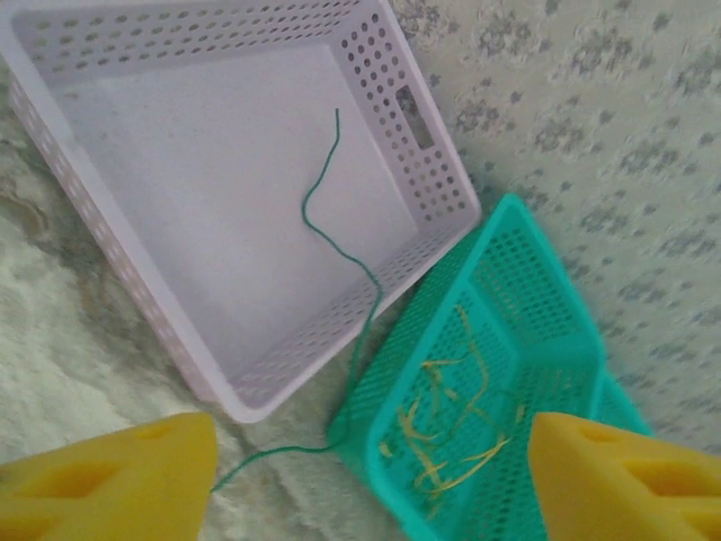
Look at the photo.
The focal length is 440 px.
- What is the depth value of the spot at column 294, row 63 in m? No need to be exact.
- 0.44 m
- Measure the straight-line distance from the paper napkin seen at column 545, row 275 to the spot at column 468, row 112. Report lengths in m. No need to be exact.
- Not in this picture
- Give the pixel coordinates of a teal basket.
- column 530, row 265
